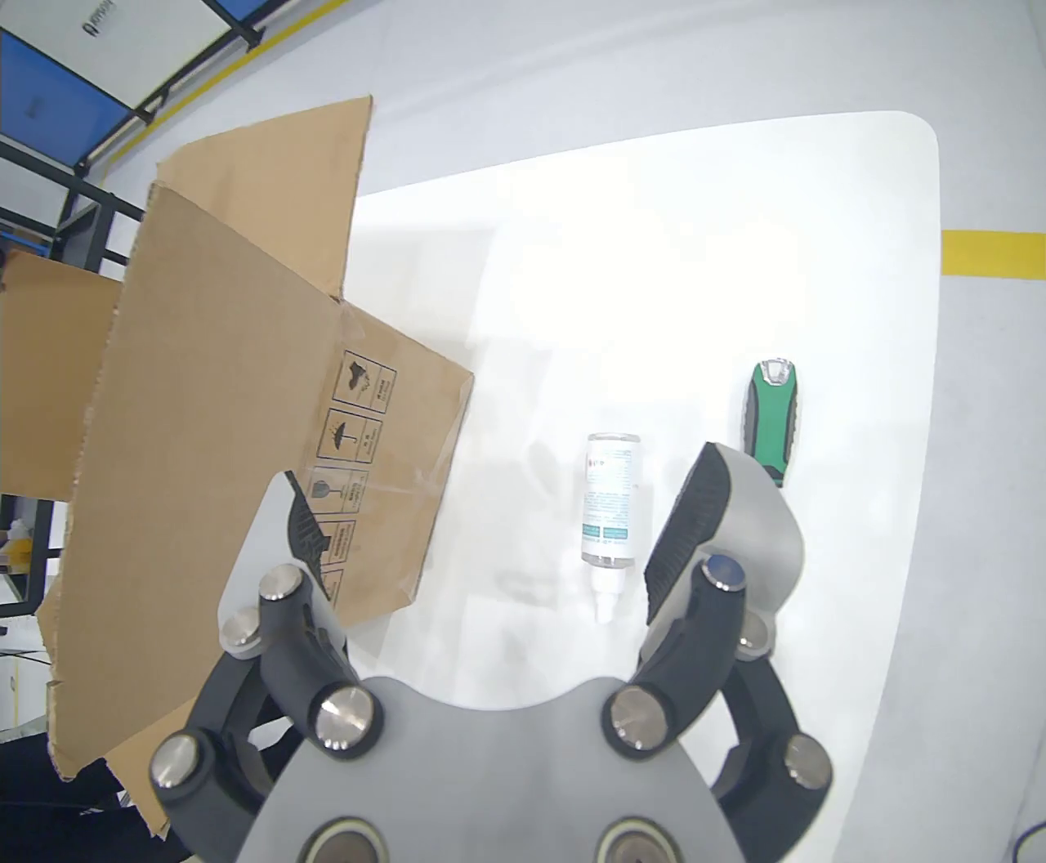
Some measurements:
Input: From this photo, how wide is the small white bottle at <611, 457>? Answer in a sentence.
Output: A grasp on the small white bottle at <611, 457> requires a jaw opening of about 4.0cm.
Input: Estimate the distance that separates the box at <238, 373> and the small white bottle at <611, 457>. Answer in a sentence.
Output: The direct distance between the box at <238, 373> and the small white bottle at <611, 457> works out to 24.3cm.
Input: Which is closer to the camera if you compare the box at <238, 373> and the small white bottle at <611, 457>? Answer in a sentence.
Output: Of the box at <238, 373> and the small white bottle at <611, 457>, the camera is closer to the box.
